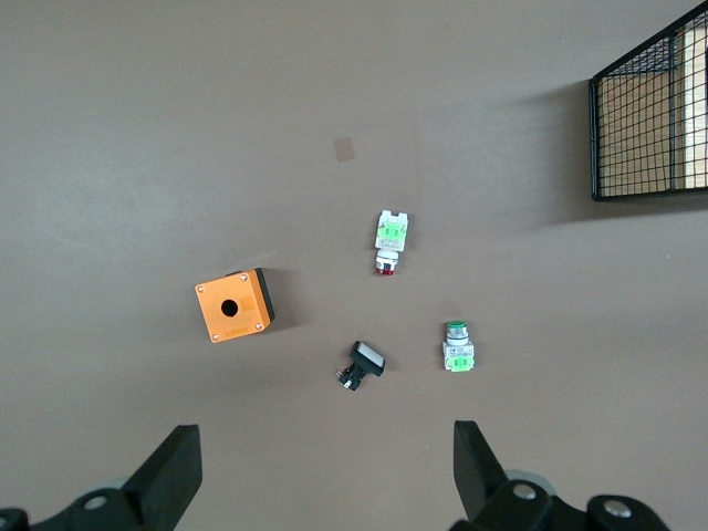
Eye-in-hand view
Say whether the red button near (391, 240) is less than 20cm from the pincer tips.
No.

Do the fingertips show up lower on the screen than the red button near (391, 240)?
Yes.

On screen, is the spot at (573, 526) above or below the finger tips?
Below.

